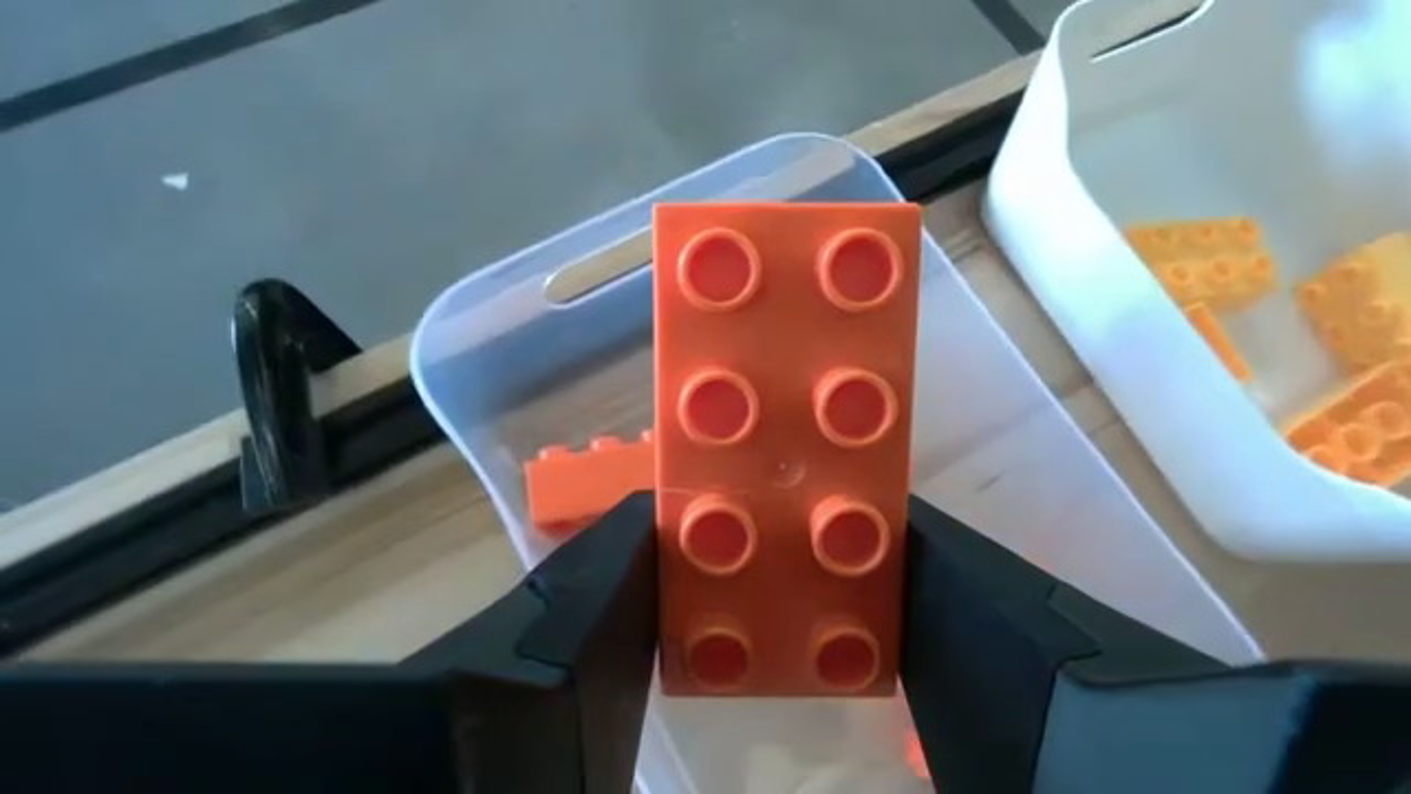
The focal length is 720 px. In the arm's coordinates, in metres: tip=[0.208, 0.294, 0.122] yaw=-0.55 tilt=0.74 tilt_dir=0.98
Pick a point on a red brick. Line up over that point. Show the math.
Red brick: pixel (785, 442)
Where the gripper would land: (776, 528)
Gap right in the picture ~ -0.002 m
Gap up in the picture ~ 0.005 m
Picture right, in the arm's axes = (cos(yaw), sin(yaw)) = (cos(-0.55), sin(-0.55)) = (0.853, -0.523)
Picture up, in the arm's axes = (-sin(yaw), cos(yaw)) = (0.523, 0.853)
Move = gap right * picture right + gap up * picture up = -0.002 * (0.853, -0.523) + 0.005 * (0.523, 0.853) = (0.001, 0.005) m
New position = tip + move = (0.208, 0.294) + (0.001, 0.005) = (0.209, 0.299) m
Length of the move = sqrt(0.001**2 + 0.005**2) = 0.005 m
Lined up to begin with (within 0.02 m)? 0.005 < 0.02, so yes
